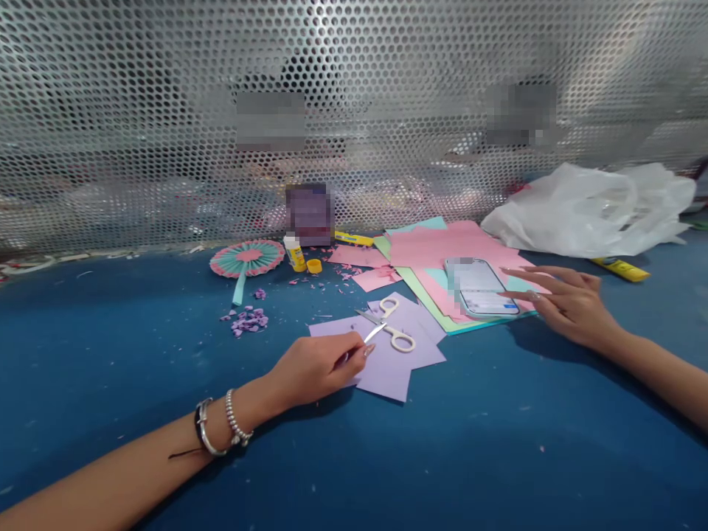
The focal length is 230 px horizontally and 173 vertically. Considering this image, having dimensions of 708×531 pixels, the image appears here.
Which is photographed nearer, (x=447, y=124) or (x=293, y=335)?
(x=293, y=335)

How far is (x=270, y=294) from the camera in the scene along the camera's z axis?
0.38 m

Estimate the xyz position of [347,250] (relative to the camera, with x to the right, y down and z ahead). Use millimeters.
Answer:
(-15, -42, 487)

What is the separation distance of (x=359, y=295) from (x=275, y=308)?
134mm

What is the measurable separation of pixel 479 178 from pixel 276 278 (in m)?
0.80

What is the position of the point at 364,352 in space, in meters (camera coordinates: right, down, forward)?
(0.011, 0.117, 0.236)

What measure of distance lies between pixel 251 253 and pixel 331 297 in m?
0.22

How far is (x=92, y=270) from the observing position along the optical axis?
1.499 ft

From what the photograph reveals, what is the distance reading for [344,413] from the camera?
9.33 inches

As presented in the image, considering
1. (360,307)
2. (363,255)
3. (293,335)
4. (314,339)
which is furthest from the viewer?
(363,255)

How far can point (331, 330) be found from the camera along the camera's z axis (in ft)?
1.05

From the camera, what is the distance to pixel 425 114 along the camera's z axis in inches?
43.72

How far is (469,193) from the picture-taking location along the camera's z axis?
67.7 cm

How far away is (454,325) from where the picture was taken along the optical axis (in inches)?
12.63

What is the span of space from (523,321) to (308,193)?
1.463 feet

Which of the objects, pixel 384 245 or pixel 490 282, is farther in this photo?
pixel 384 245

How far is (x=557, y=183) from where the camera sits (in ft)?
1.34

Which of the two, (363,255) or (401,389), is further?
(363,255)

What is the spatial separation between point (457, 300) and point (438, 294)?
0.03m

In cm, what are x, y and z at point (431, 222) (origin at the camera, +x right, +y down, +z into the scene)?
(18.0, -13.4, 54.5)

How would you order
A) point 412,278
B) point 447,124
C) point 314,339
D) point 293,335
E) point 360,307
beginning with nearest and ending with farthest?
1. point 314,339
2. point 293,335
3. point 360,307
4. point 412,278
5. point 447,124

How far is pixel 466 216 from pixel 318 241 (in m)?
0.38

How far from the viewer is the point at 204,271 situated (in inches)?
17.37
